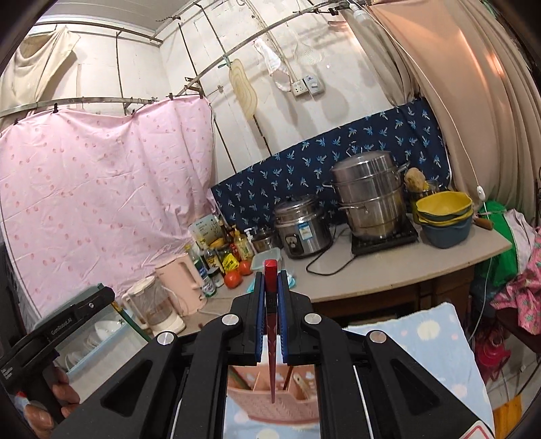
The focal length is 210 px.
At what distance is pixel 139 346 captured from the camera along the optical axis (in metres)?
0.47

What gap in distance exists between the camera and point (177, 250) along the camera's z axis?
1060mm

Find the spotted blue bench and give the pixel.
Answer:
[436,341]

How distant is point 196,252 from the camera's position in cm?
114.2

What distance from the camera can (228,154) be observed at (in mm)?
1365

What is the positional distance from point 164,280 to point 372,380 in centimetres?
85.6

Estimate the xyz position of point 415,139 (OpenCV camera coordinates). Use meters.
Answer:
(0.712, -0.434, 0.794)

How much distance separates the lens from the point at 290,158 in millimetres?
1111

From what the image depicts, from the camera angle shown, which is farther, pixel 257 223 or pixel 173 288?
pixel 257 223

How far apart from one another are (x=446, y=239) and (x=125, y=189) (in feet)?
4.42

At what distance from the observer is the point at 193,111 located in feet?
3.82

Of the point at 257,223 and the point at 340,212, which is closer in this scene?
the point at 340,212

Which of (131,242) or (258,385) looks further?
(131,242)

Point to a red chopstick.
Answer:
(272, 351)

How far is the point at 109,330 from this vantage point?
0.49 meters

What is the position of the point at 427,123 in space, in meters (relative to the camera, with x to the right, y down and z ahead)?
(0.771, -0.515, 0.727)

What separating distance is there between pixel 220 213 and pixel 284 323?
141.9cm

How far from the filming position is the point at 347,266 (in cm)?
75.6

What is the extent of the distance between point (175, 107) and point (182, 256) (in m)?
0.96
